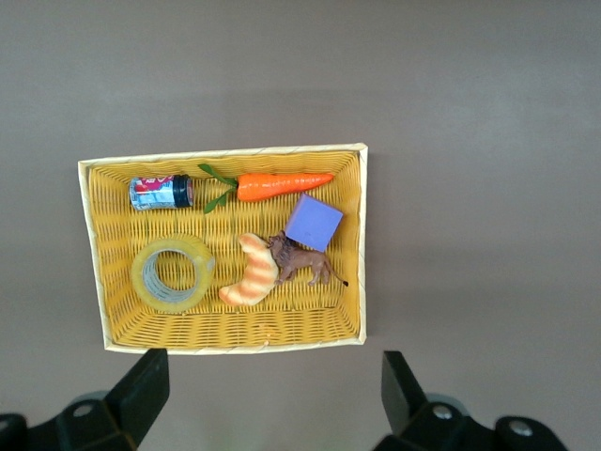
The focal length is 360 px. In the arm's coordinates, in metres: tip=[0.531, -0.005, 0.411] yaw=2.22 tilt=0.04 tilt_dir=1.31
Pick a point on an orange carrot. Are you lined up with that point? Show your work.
Orange carrot: pixel (255, 187)
Where the gripper would land: (286, 232)
Gap right in the picture ≈ -0.044 m
Gap up in the picture ≈ 0.063 m
Picture right, in the arm's axes = (cos(yaw), sin(yaw)) = (cos(2.22), sin(2.22)) = (-0.605, 0.797)
Picture up, in the arm's axes = (-sin(yaw), cos(yaw)) = (-0.797, -0.605)
Move = gap right · picture right + gap up · picture up = -0.044 · (-0.605, 0.797) + 0.063 · (-0.797, -0.605) = (-0.024, -0.073) m
Target = tip + move = (0.531, -0.005) + (-0.024, -0.073) = (0.507, -0.078) m
Distance to move = √((-0.024)² + (-0.073)²) = 0.077 m
Lined up (within 0.02 m)? 0.077 ≥ 0.02, so no
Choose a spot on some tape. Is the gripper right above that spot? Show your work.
Tape: pixel (163, 298)
Where the gripper would land: (286, 232)
Gap right in the picture ≈ -0.185 m
Gap up in the picture ≈ -0.100 m
Picture right, in the arm's axes = (cos(yaw), sin(yaw)) = (cos(2.22), sin(2.22)) = (-0.605, 0.797)
Picture up, in the arm's axes = (-sin(yaw), cos(yaw)) = (-0.797, -0.605)
Move = gap right · picture right + gap up · picture up = -0.185 · (-0.605, 0.797) + (-0.100) · (-0.797, -0.605) = (0.192, -0.087) m
Target = tip + move = (0.531, -0.005) + (0.192, -0.087) = (0.723, -0.092) m
Distance to move = √(0.192² + (-0.087)²) = 0.211 m
Lined up (within 0.02 m)? 0.211 ≥ 0.02, so no
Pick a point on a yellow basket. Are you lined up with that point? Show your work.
Yellow basket: pixel (299, 315)
Where the gripper would land: (286, 232)
Gap right in the picture ≈ 0.017 m
Gap up in the picture ≈ -0.141 m
Picture right, in the arm's axes = (cos(yaw), sin(yaw)) = (cos(2.22), sin(2.22)) = (-0.605, 0.797)
Picture up, in the arm's axes = (-sin(yaw), cos(yaw)) = (-0.797, -0.605)
Move = gap right · picture right + gap up · picture up = 0.017 · (-0.605, 0.797) + (-0.141) · (-0.797, -0.605) = (0.102, 0.099) m
Target = tip + move = (0.531, -0.005) + (0.102, 0.099) = (0.633, 0.094) m
Distance to move = √(0.102² + 0.099²) = 0.142 m
Lined up (within 0.02 m)? 0.142 ≥ 0.02, so no
